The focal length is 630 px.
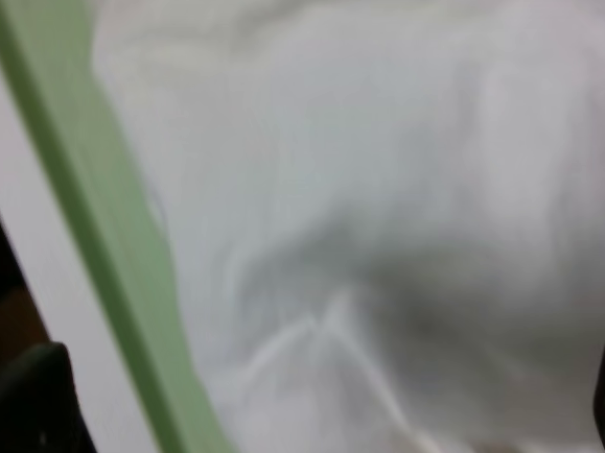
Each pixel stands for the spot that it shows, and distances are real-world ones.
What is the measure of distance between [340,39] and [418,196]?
0.197ft

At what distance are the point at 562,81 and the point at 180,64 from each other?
133 millimetres

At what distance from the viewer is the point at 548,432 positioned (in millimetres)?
223

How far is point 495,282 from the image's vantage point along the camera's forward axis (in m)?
0.217

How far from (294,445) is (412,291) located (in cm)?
7.7

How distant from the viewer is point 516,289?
0.215 meters

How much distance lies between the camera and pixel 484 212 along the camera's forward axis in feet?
0.697

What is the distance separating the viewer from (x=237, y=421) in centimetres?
25.3

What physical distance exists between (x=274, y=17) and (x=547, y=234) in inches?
4.67

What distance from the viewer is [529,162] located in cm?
20.6

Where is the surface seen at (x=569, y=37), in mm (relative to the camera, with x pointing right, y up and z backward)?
(82, 58, -195)

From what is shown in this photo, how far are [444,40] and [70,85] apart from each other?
0.477 ft

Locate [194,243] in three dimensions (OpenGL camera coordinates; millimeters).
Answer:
(-42, -7, -245)

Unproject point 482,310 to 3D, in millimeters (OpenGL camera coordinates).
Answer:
(62, -29, -221)

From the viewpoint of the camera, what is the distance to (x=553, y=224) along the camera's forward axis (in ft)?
0.680

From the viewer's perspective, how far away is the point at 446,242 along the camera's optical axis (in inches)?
8.62

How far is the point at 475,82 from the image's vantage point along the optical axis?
0.205 meters

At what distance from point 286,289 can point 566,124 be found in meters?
0.112
